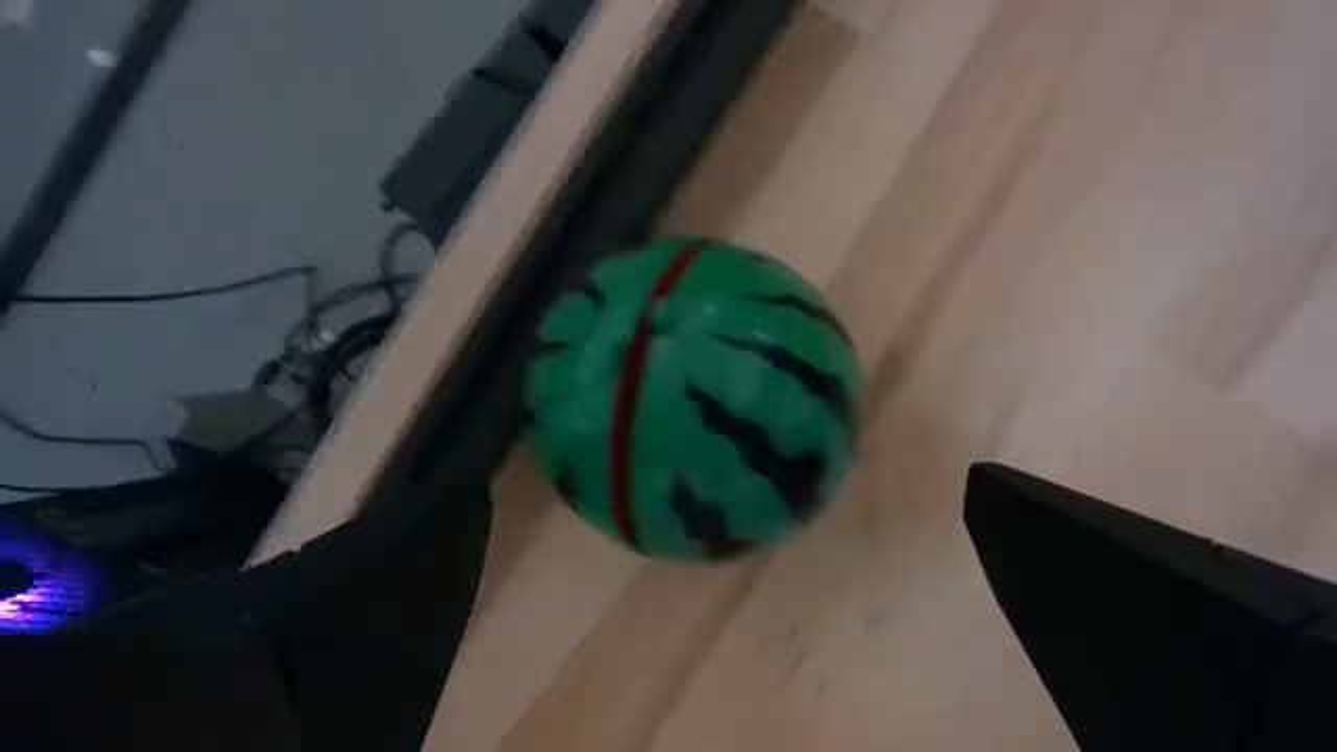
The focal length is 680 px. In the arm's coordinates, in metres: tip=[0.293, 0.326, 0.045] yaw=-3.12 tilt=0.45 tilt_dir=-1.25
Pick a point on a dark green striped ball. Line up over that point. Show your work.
Dark green striped ball: at (694, 397)
Where the gripper would land: (735, 500)
Error right in the picture ≈ -0.005 m
Error up in the picture ≈ 0.016 m
Picture right, in the arm's axes = (cos(yaw), sin(yaw)) = (cos(-3.12), sin(-3.12)) = (-1.000, -0.022)
Picture up, in the arm's axes = (-sin(yaw), cos(yaw)) = (0.022, -1.000)
Move = error right · picture right + error up · picture up = -0.005 · (-1.000, -0.022) + 0.016 · (0.022, -1.000) = (0.005, -0.016) m
Goal = tip + move = (0.293, 0.326) + (0.005, -0.016) = (0.298, 0.310) m
Length of the move = √(0.005² + (-0.016)²) = 0.017 m
Lined up to begin with (within 0.02 m)? 0.017 < 0.02, so yes
